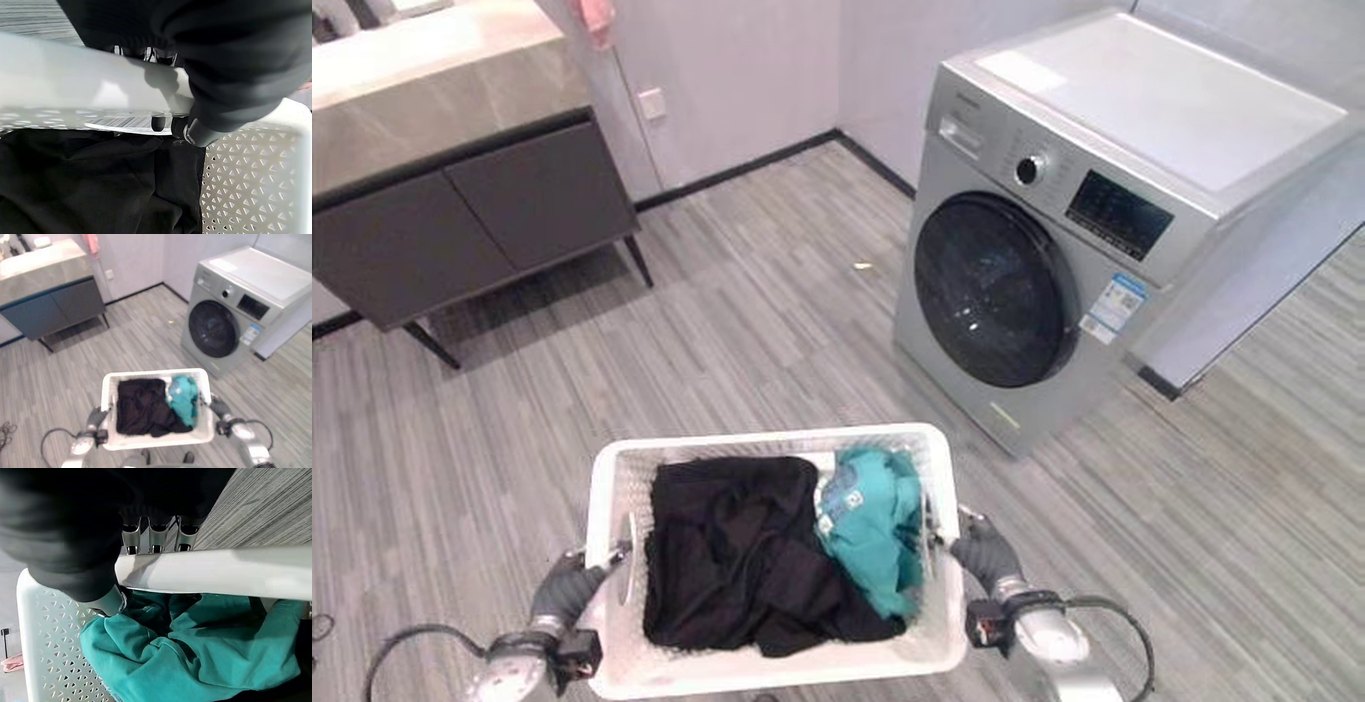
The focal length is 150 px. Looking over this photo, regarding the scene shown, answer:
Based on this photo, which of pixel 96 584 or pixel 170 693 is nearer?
pixel 96 584

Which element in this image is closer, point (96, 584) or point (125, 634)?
point (96, 584)

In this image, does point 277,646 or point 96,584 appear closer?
point 96,584

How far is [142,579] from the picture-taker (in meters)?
0.103

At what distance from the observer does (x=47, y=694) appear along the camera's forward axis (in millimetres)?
183

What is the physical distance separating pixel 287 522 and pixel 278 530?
3.5 cm

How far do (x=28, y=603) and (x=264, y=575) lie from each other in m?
0.181

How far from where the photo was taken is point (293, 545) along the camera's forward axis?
63mm

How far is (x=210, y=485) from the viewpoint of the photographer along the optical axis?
6.7cm

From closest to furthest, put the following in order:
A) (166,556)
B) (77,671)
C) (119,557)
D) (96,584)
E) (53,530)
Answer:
(53,530) → (96,584) → (166,556) → (119,557) → (77,671)

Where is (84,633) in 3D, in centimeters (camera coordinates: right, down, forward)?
(-6.7, 4.3, 16.2)

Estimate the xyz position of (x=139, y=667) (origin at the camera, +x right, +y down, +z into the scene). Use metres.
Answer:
(-0.007, 0.059, 0.121)

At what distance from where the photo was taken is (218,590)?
0.264 ft

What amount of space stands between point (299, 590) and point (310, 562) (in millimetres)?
11

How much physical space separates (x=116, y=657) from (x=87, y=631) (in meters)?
0.044

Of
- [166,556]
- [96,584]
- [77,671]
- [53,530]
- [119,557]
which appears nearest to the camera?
[53,530]

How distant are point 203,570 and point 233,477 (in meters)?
0.837

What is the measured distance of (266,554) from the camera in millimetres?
67

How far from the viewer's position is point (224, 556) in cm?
7.7

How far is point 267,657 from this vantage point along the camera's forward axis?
10.0cm

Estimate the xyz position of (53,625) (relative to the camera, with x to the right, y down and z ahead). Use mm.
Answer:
(-102, 36, 167)

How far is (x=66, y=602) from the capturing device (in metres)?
0.167

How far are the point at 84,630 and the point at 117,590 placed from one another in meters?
0.113
